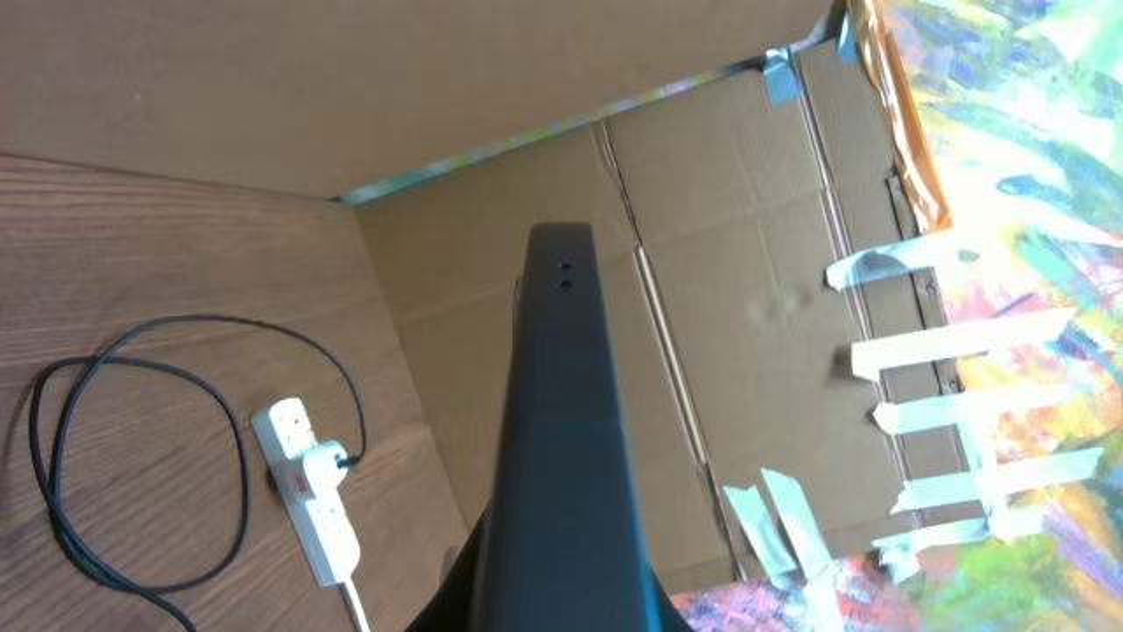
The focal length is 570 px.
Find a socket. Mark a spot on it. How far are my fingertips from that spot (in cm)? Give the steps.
Where the fingertips would meet: at (557, 518), depth ≈ 9.5 cm
Socket: at (302, 459), depth ≈ 58.5 cm
Forward = object depth - fingertip depth = 58.5 - 9.5 = 49.0 cm
Right of the fingertips ≈ -26.8 cm
Down from the fingertips ≈ 11.3 cm
Distance = sqrt(forward^2 + right^2 + down^2) = sqrt(49.0^2 + (-26.8)^2 + 11.3^2) = 57.0 cm
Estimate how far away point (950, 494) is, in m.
0.911
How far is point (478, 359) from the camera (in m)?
0.976
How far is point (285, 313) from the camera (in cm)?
70.3
